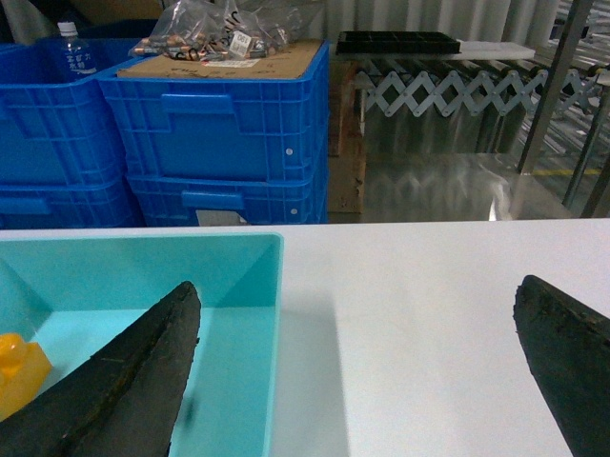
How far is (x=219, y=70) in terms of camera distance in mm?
663

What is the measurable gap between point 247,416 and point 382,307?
196mm

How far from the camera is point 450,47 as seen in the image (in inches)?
56.63

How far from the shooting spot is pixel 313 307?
450 millimetres

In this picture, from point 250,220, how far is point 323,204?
27.5 centimetres

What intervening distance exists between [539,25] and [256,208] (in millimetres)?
1981

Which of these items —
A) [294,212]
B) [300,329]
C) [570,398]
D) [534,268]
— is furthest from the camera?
[294,212]

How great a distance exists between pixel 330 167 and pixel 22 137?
0.681 metres

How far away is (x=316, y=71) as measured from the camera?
634 millimetres

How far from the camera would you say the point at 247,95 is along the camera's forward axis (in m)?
0.544

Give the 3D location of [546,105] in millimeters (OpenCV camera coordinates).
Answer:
(740, -423, 1193)

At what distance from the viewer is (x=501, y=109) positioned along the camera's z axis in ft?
4.738

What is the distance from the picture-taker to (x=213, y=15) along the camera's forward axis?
2.359 feet

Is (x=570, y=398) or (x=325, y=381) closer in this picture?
(x=570, y=398)

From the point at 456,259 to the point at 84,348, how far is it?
0.461 m

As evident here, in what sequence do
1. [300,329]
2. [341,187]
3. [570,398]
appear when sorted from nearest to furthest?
1. [570,398]
2. [300,329]
3. [341,187]

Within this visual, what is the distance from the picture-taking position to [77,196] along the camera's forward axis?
62.1cm

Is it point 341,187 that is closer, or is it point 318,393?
point 318,393

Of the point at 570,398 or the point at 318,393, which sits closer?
the point at 570,398

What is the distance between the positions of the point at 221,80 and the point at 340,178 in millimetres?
573

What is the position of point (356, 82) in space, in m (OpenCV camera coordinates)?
(0.164, -0.563, 1.364)

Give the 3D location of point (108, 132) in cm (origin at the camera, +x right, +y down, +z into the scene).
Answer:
(-32.4, -17.0, 60.8)

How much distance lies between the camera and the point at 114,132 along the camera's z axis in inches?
24.45
